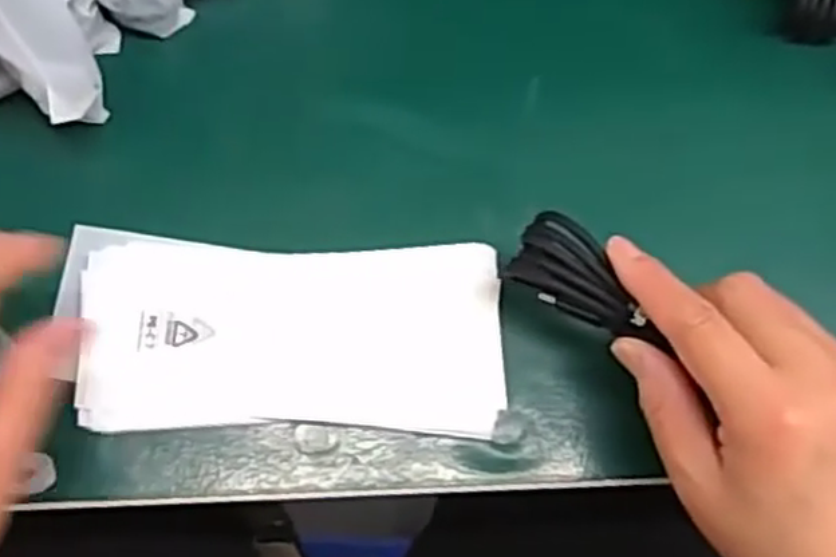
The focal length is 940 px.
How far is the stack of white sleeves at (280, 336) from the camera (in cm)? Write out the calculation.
Edge pixels: (55, 313), (499, 324)
Physical span ≈ 19.1 cm
Apparent span = √((499 - 55)² + (324 - 313)²) = 444 px
Depth = focal length × physical span / apparent span = 940 × 19.1 / 444 = 40.4 cm
